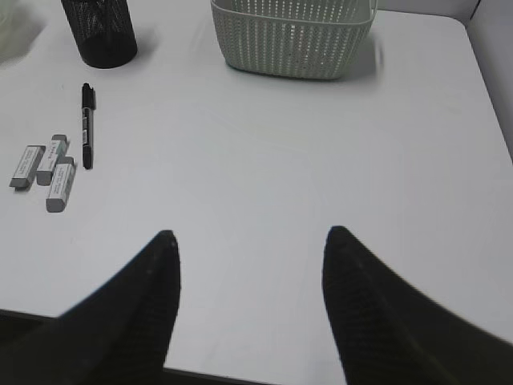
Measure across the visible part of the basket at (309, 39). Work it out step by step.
Actual size: about 18.2 cm
Opposite edges: (218, 39), (362, 39)
Size in the image = 362 - 218 = 144 px
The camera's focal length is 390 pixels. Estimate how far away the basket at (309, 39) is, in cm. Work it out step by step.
Distance = focal length * actual size / size in the image = 390 * 18.2 / 144 = 49.3 cm
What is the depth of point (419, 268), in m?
0.370
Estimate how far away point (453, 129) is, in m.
0.486
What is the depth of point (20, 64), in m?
0.534
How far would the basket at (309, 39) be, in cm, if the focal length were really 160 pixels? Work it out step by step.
Distance = focal length * actual size / size in the image = 160 * 18.2 / 144 = 20.2 cm
